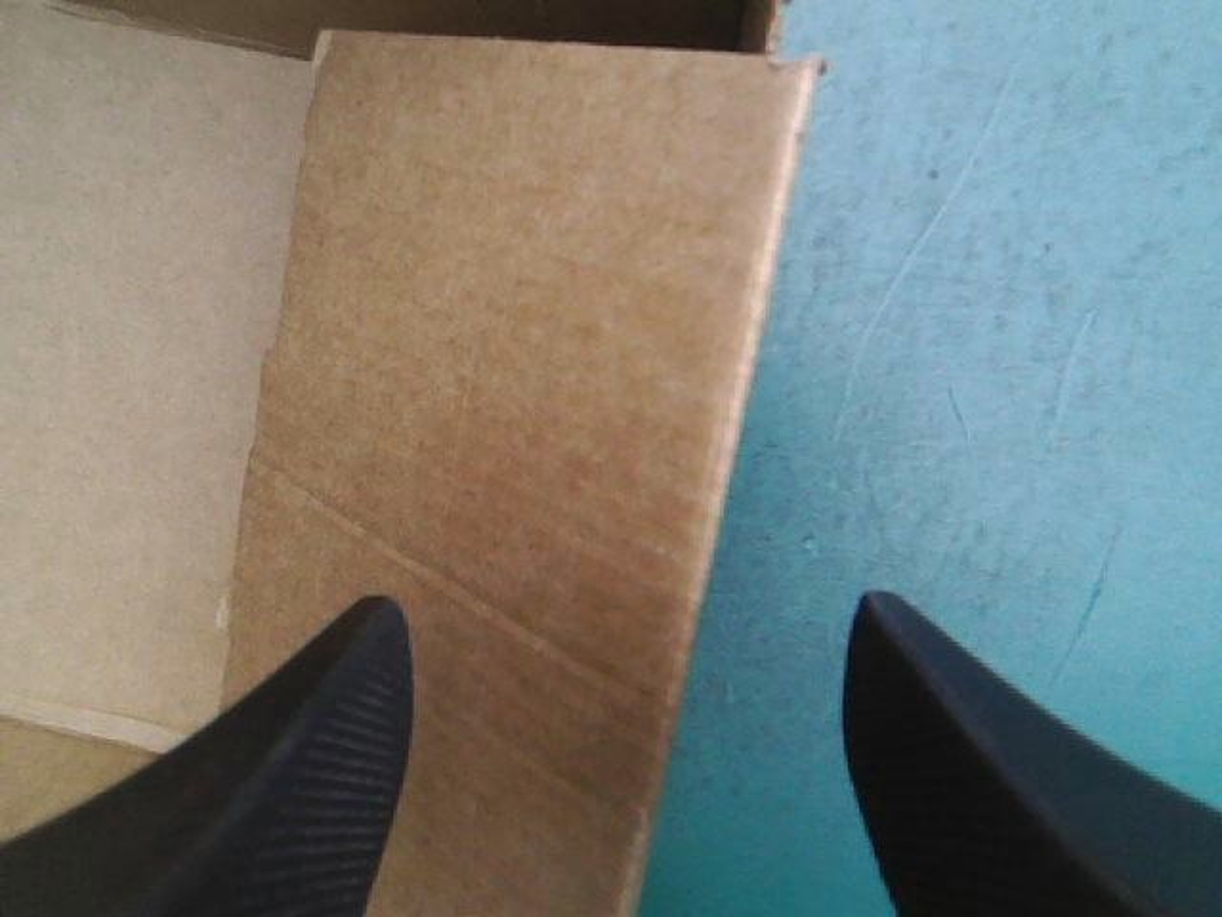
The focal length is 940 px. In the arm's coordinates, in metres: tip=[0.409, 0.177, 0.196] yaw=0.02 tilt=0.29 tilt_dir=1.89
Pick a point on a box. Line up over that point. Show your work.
Box: at (518, 344)
Spot straight below the gripper: (619, 662)
Gap right in the picture ~ -0.016 m
Gap up in the picture ~ 0.040 m
Picture right, in the arm's axes = (cos(yaw), sin(yaw)) = (cos(0.02), sin(0.02)) = (1.000, 0.020)
Picture up, in the arm's axes = (-sin(yaw), cos(yaw)) = (-0.020, 1.000)
Move = gap right * picture right + gap up * picture up = -0.016 * (1.000, 0.020) + 0.040 * (-0.020, 1.000) = (-0.017, 0.040) m
Goal = tip + move = (0.409, 0.177) + (-0.017, 0.040) = (0.392, 0.217) m
Distance to move = sqrt((-0.017)**2 + 0.040**2) = 0.043 m
Already lined up (within 0.02 m)? 0.043 >= 0.02, so no
